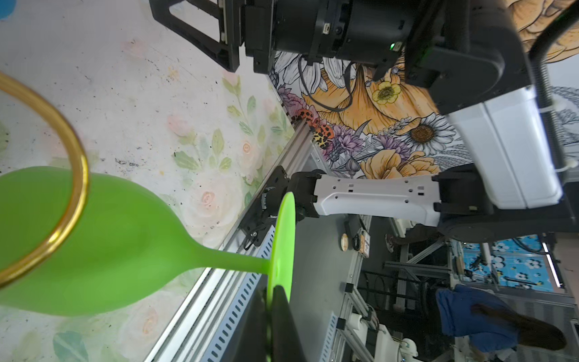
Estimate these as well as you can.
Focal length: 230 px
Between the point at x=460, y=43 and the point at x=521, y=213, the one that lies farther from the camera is the point at x=521, y=213.
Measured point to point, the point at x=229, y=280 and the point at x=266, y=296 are 40 cm apart.
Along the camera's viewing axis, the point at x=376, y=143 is 70 cm out.
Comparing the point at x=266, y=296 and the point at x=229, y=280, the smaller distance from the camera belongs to the point at x=266, y=296.
